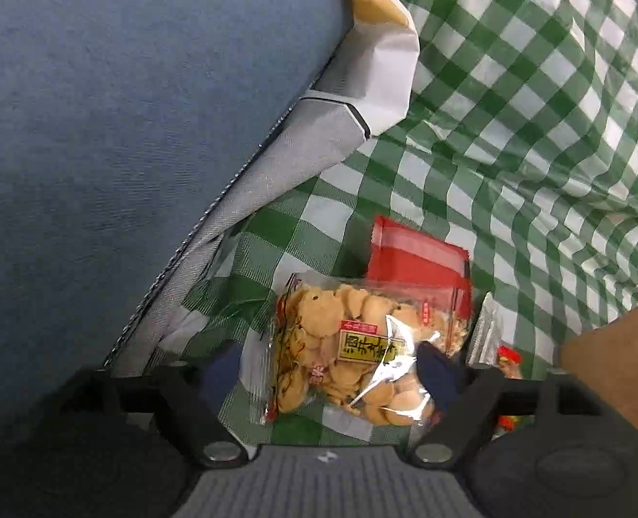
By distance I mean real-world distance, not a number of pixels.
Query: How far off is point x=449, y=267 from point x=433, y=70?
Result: About 25.1cm.
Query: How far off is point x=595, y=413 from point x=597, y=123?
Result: About 41.9cm.
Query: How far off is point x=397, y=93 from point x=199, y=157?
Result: About 19.3cm.
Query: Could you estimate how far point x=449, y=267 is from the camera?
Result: About 23.5cm.
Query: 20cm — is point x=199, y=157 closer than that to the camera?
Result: Yes.
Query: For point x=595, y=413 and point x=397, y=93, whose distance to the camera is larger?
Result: Point x=397, y=93.
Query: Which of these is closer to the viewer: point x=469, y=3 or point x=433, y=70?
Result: Point x=469, y=3.
